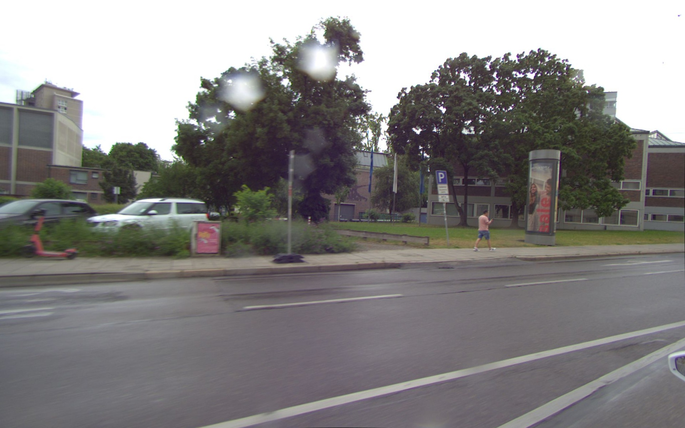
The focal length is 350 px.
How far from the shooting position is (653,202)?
4182cm

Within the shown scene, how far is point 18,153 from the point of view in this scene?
55.5m

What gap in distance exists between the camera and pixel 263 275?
9.14m

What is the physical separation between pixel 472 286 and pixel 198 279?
6.30m

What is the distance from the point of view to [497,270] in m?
10.1

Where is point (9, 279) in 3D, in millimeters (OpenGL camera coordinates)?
(-6656, -1203, -6968)

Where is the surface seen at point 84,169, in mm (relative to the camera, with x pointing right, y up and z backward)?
(-41577, 7161, -55928)

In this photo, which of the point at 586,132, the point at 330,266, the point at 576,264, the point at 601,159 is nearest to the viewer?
the point at 330,266

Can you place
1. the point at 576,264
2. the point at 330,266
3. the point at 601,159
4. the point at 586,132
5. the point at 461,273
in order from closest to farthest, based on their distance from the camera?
the point at 461,273
the point at 330,266
the point at 576,264
the point at 586,132
the point at 601,159

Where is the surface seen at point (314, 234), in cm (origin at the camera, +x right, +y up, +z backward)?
(-108, -59, -1242)

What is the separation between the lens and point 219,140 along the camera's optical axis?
885 inches

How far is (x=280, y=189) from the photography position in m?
37.9

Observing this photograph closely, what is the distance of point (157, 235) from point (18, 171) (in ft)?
213

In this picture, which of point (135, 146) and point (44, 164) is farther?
point (135, 146)

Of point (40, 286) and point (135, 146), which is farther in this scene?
point (135, 146)

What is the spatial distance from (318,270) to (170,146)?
2087 cm

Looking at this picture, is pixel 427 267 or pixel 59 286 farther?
pixel 427 267

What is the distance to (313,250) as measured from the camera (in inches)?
473

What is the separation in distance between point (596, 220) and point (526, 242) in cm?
2710

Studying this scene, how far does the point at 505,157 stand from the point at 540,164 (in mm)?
11859

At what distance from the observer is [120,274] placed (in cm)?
774

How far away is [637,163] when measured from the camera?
36.5 meters

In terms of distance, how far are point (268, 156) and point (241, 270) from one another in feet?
43.1
